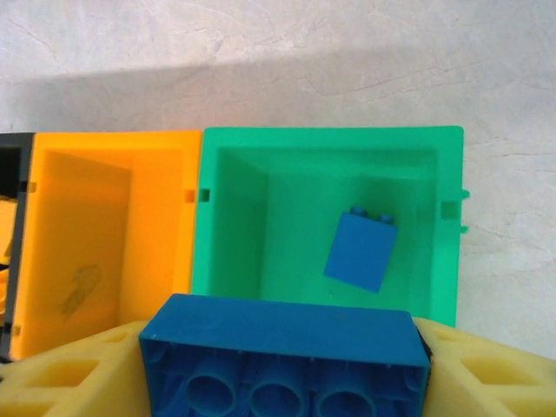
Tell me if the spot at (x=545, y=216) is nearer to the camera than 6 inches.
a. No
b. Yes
a. No

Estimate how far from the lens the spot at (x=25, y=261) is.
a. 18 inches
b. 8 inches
b. 8 inches

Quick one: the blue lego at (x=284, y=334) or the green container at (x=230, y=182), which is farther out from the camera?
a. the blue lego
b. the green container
b. the green container

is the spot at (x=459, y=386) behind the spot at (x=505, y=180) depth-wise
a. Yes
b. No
b. No

